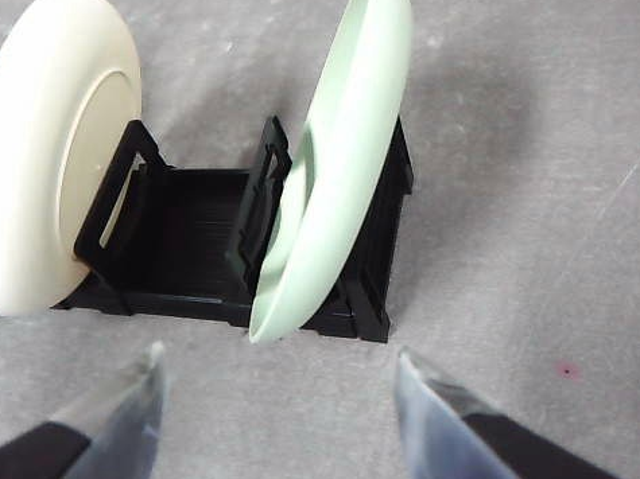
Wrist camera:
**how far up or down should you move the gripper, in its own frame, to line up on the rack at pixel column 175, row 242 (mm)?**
It's 81 mm down.

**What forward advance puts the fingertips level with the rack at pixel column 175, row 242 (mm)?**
I'd say 292 mm.

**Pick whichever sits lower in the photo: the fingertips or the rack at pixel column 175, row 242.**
The fingertips are lower in the photo.

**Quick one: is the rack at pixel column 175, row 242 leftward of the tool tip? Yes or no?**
yes

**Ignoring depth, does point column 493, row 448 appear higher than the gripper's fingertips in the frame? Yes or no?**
No.

